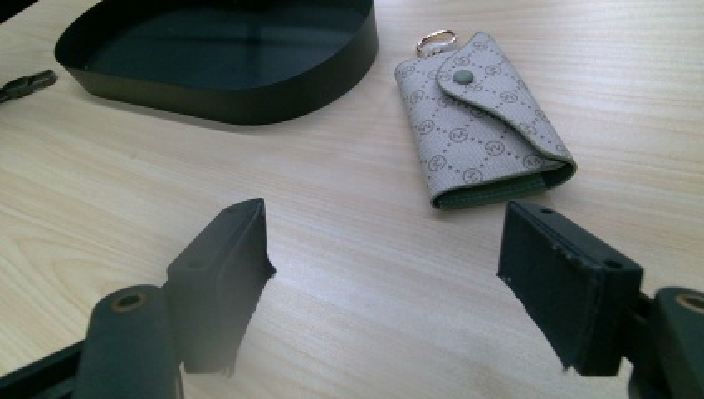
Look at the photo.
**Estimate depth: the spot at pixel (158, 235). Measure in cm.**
Around 20.2 centimeters.

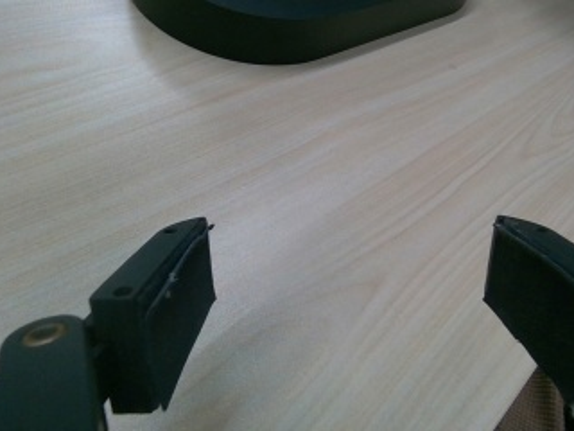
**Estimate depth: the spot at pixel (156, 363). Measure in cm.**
Around 7.2 centimeters.

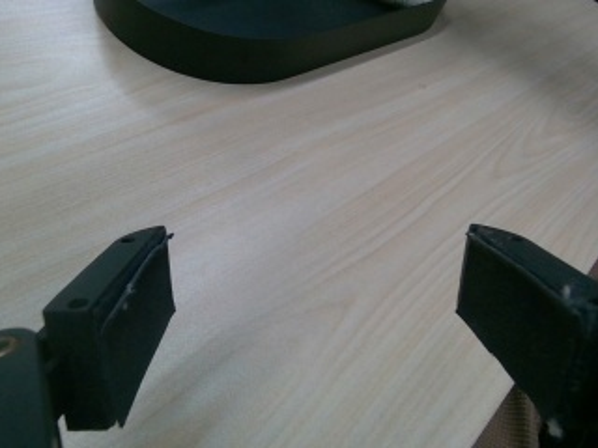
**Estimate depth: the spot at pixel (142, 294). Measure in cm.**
Around 8.0 centimeters.

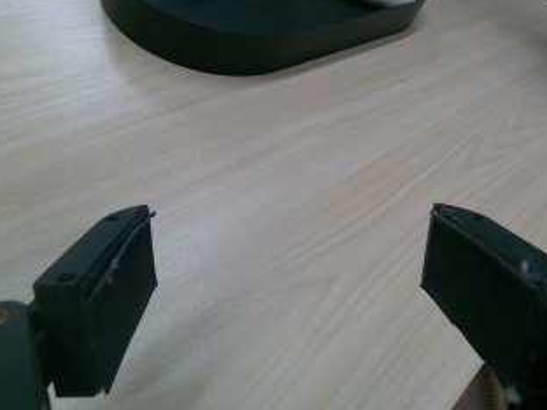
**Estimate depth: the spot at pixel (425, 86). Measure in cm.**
Around 29.5 centimeters.

